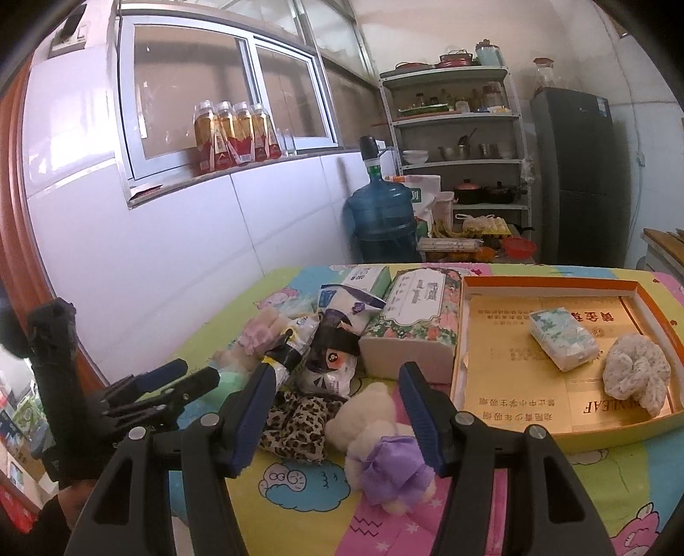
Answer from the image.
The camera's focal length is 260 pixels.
lens-to-floral tissue box at column 415, row 321 distance (cm): 22.0
range the purple bow at column 396, row 470 to the tissue pack at column 562, row 338 (cm): 19.3
the purple bow at column 396, row 470 camera range (cm): 12.7
farthest of the leopard cloth at column 299, row 421 and the orange tray at column 552, row 282: orange tray
the spot at pixel column 265, row 350 z-depth (cm): 26.6
depth at the tissue pack at column 562, row 338 (cm): 17.7
point-to-point distance the spot at pixel column 265, row 350–the orange tray at column 552, row 282 (cm): 36.1
range delta the spot at pixel column 503, row 421 minus the spot at pixel column 245, row 459 (cm): 9.3
